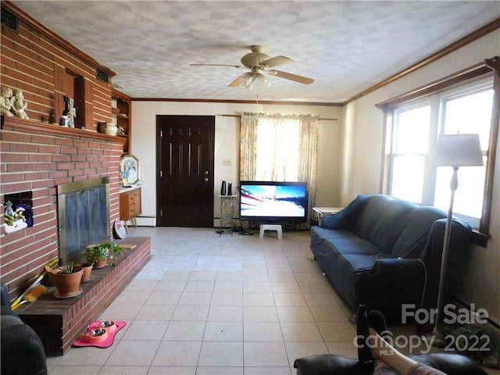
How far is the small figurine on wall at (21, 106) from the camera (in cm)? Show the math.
Edge pixels: (18, 88), (20, 118)
Actual size: about 20.9 cm
Size in the image = sqrt((20 - 18)^2 + (118 - 88)^2) = 30 px
Focal length: about 300 px
Depth = focal length * actual size / size in the image = 300 * 20.9 / 30 = 209.0 cm
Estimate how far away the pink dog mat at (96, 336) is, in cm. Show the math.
Edge pixels: (72, 346), (125, 322)
Actual size: about 41.4 cm
Size in the image = sqrt((125 - 72)^2 + (346 - 322)^2) = 58 px
Depth = focal length * actual size / size in the image = 300 * 41.4 / 58 = 214.1 cm
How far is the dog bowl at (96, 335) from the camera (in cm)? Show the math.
Edge pixels: (85, 337), (107, 333)
Actual size: about 16.7 cm
Size in the image = sqrt((107 - 85)^2 + (337 - 333)^2) = 22 px
Depth = focal length * actual size / size in the image = 300 * 16.7 / 22 = 227.7 cm
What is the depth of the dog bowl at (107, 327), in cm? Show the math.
Edge pixels: (99, 326), (116, 326)
Actual size: about 13.1 cm
Size in the image = 116 - 99 = 17 px
Depth = focal length * actual size / size in the image = 300 * 13.1 / 17 = 231.2 cm
